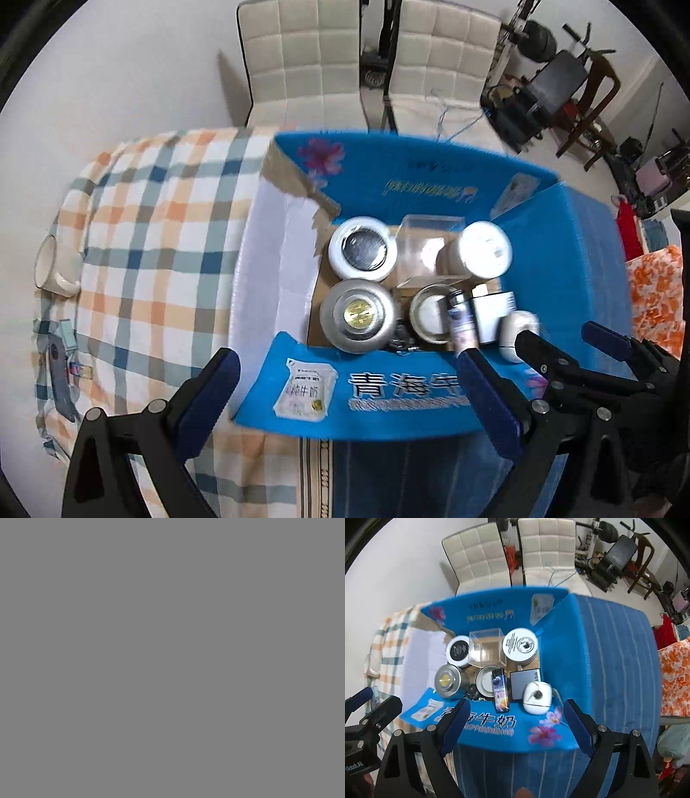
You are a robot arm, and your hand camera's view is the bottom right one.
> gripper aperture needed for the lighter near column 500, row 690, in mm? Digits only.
26
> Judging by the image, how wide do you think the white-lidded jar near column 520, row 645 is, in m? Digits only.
0.070
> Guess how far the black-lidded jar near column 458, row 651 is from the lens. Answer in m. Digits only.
0.278
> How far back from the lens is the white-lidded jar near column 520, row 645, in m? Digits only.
0.249
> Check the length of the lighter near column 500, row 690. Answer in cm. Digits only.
8.0
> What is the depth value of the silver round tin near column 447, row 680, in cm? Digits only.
23.3
